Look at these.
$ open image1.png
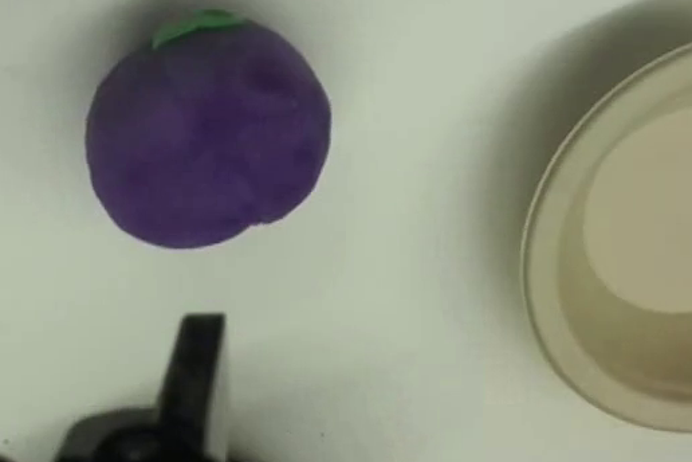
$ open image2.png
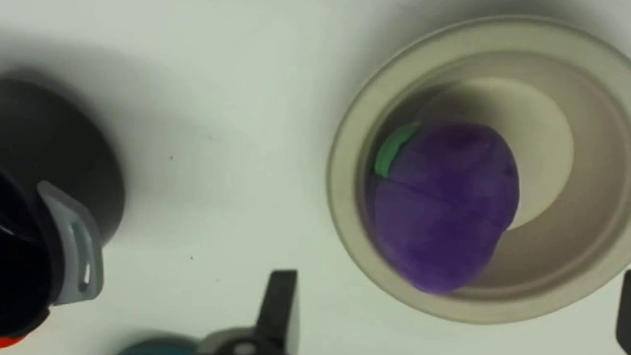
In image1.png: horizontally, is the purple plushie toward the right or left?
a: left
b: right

a

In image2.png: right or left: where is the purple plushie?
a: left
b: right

b

